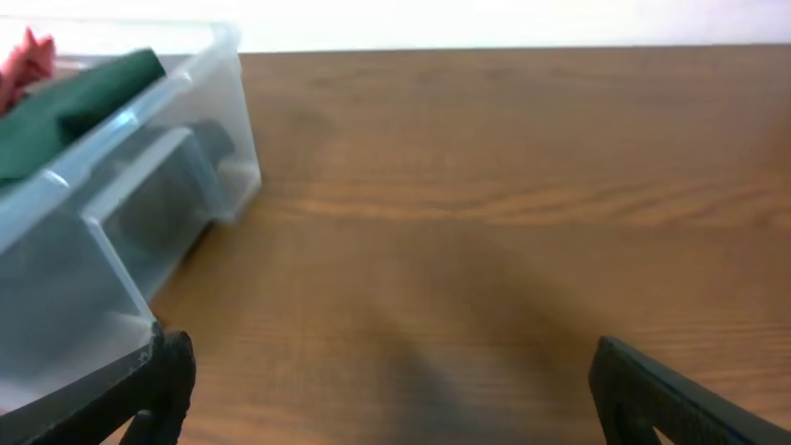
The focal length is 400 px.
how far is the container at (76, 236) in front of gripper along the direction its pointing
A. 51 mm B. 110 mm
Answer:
B. 110 mm
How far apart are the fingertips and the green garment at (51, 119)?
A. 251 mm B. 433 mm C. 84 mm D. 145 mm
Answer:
A. 251 mm
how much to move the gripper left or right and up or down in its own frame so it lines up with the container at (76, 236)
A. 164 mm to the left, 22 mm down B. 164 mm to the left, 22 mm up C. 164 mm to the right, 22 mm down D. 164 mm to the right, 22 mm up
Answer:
A. 164 mm to the left, 22 mm down
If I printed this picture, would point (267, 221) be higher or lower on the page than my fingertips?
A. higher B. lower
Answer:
A. higher
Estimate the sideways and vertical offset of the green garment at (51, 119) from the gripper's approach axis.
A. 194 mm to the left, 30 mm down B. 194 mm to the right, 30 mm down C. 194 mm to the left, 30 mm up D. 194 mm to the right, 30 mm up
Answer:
C. 194 mm to the left, 30 mm up
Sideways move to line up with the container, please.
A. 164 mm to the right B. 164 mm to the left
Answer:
B. 164 mm to the left
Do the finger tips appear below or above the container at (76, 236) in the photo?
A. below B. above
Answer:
A. below
